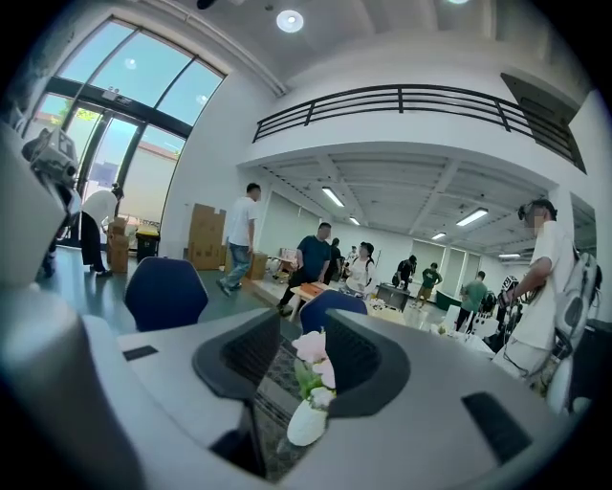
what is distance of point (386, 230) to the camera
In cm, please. Maybe 488.9 cm.
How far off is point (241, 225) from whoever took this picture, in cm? Roughly 201.6 cm.
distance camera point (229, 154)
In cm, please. About 273.0 cm from the camera.
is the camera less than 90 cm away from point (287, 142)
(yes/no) no
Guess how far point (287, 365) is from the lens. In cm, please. About 43.3 cm from the camera.
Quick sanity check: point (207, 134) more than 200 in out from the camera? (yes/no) no
